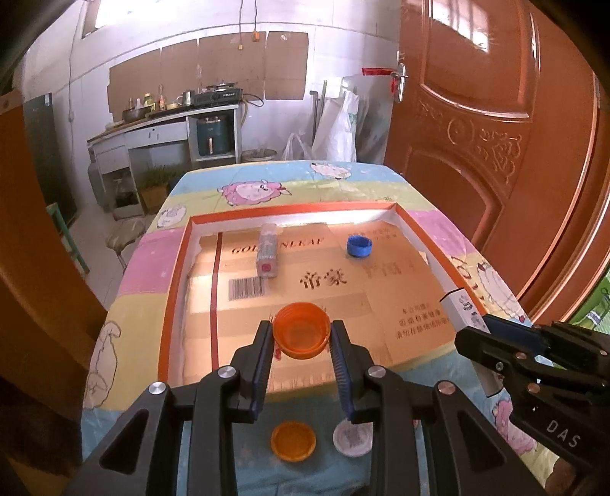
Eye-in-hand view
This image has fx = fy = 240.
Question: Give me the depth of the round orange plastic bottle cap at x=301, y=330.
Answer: 120 mm

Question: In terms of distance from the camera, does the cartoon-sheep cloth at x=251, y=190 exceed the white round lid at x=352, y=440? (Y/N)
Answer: Y

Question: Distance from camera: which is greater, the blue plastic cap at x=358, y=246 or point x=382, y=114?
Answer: Point x=382, y=114

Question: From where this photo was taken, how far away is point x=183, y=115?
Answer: 1114 mm

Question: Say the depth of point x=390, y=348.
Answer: 191 mm

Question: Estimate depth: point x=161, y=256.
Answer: 263 mm

